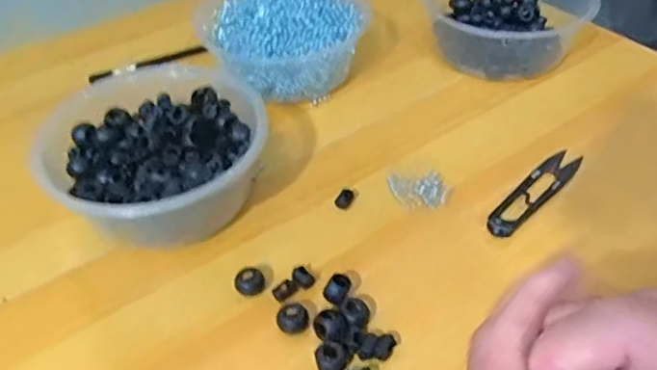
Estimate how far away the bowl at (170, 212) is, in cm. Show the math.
Endpoints: (29, 154), (261, 154)
Actual size ≈ 15.6 cm
Apparent size = 261 − 29 = 232 px
Focal length ≈ 600 px
Depth = focal length × actual size ÷ apparent size = 600 × 15.6 ÷ 232 = 40.3 cm
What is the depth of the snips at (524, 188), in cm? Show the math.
Endpoints: (493, 236), (581, 155)
Actual size ≈ 7.9 cm
Apparent size = √((581 − 493)² + (236 − 155)²) = 120 px
Depth = focal length × actual size ÷ apparent size = 600 × 7.9 ÷ 120 = 39.5 cm
